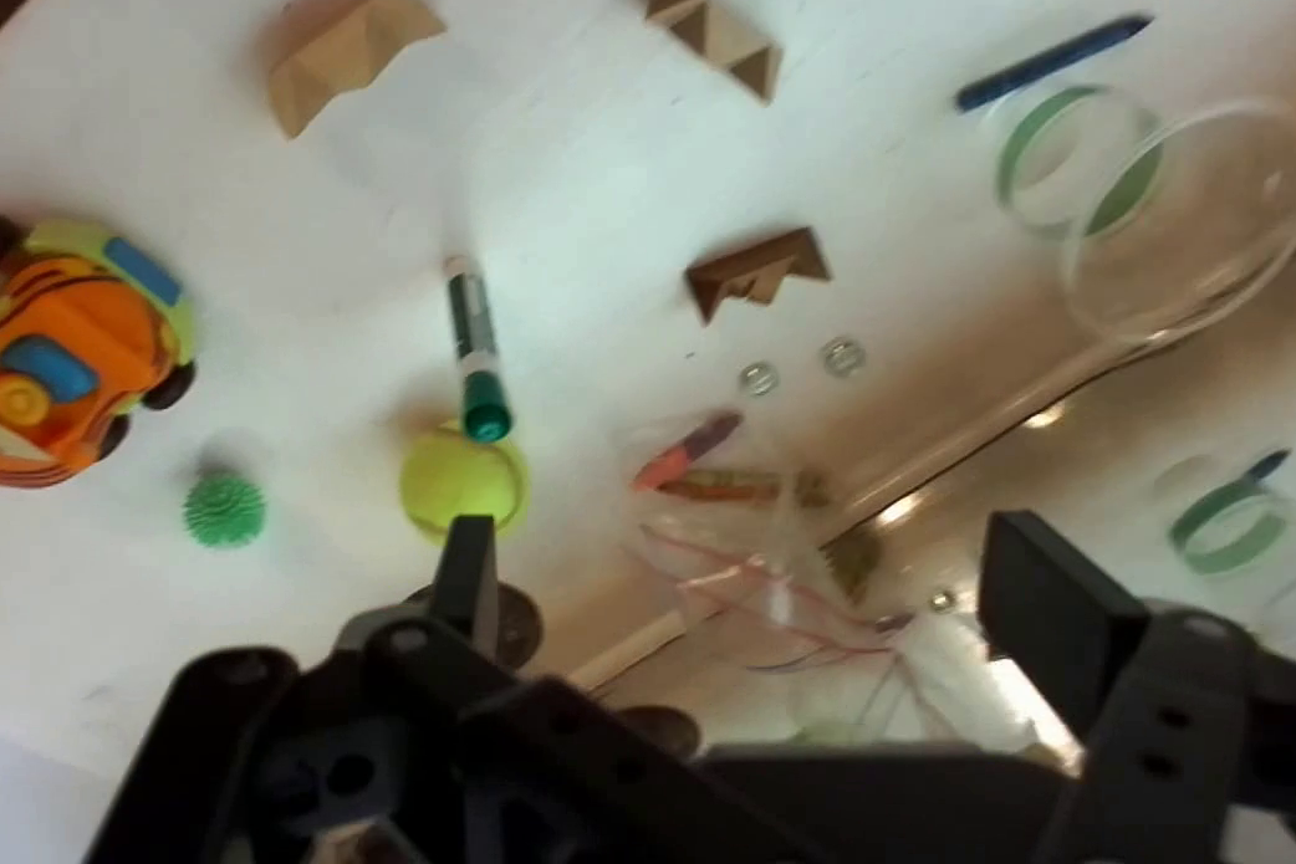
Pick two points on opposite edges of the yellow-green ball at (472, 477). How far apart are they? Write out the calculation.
Physical size ≈ 6.0 cm
Edges: (400, 489), (526, 469)
Size in pixels = √((526 − 400)² + (489 − 469)²) = 128 px
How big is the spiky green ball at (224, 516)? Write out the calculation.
Physical size ≈ 3.6 cm
Edges: (224, 474), (224, 547)
Size in pixels = 547 − 474 = 73 px
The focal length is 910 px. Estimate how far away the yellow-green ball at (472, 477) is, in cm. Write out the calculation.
Distance from the camera = focal length × physical size ÷ size in pixels = 910 × 6.0 ÷ 128 = 42.7 cm
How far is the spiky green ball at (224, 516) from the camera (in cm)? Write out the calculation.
Distance from the camera = focal length × physical size ÷ size in pixels = 910 × 3.6 ÷ 73 = 44.9 cm
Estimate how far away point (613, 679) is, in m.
0.60
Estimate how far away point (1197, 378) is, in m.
0.51
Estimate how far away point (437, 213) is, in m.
0.39
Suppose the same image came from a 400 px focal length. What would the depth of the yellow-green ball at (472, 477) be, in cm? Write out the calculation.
Distance from the camera = focal length × physical size ÷ size in pixels = 400 × 6.0 ÷ 128 = 18.8 cm
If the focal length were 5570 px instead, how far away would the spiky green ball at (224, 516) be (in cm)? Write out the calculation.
Distance from the camera = focal length × physical size ÷ size in pixels = 5570 × 3.6 ÷ 73 = 274.7 cm
